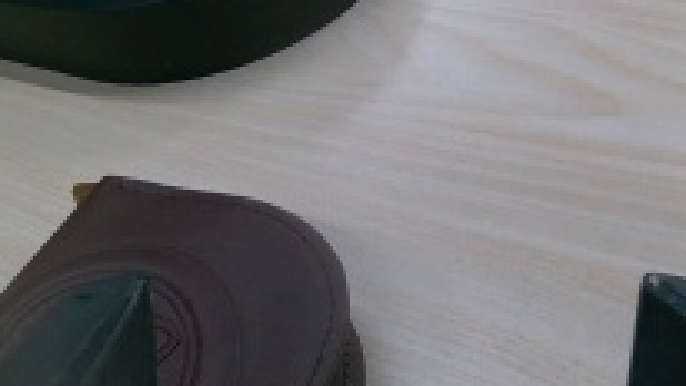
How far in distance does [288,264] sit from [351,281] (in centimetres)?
3.0

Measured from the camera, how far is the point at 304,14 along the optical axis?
23.7 centimetres

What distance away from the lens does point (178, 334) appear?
14.3cm

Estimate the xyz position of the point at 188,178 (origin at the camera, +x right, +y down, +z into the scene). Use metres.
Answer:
(-0.045, -0.004, 0.211)

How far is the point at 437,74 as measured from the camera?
21.8cm

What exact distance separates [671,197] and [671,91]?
36mm

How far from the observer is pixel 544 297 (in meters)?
0.163

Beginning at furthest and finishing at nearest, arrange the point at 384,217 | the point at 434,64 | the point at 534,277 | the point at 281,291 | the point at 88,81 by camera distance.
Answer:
1. the point at 88,81
2. the point at 434,64
3. the point at 384,217
4. the point at 534,277
5. the point at 281,291

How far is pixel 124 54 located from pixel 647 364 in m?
0.192

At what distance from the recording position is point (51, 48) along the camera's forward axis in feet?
0.813

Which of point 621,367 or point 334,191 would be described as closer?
point 621,367

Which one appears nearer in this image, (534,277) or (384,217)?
(534,277)

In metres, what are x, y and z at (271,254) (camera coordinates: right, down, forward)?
(-0.015, 0.013, 0.153)

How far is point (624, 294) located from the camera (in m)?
0.160

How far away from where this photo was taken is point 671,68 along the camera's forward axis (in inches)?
7.92

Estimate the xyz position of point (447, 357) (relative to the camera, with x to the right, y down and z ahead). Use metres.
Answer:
(0.023, 0.037, 0.158)

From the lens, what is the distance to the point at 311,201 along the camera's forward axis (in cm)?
19.6

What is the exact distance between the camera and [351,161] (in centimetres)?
20.3

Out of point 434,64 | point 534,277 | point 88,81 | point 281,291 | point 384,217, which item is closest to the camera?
point 281,291

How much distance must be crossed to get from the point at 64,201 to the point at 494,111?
127 mm

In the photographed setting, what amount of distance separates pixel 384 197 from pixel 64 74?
0.437 feet

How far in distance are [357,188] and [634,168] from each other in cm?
7.0

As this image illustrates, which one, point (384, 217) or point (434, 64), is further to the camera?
point (434, 64)
